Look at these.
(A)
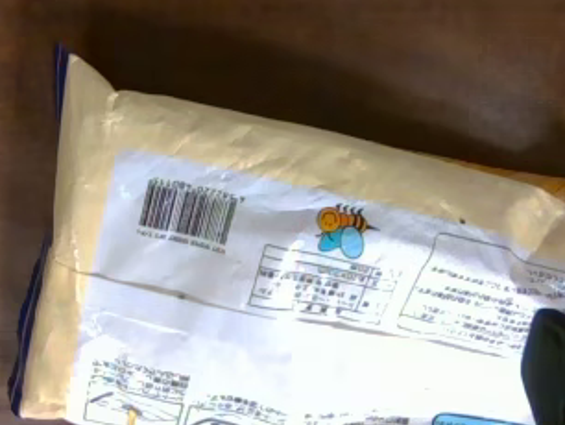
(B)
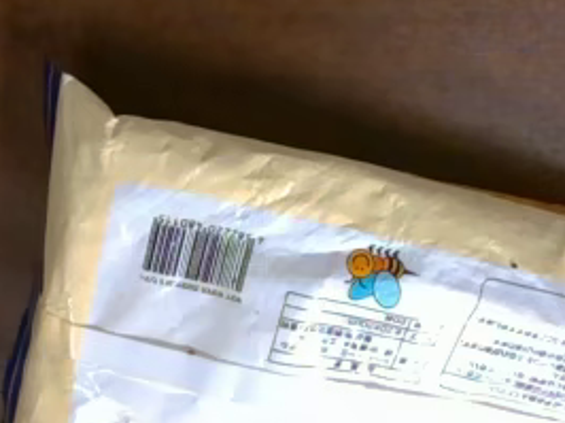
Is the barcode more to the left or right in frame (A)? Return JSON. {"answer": "left"}
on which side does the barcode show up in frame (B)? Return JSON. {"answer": "left"}
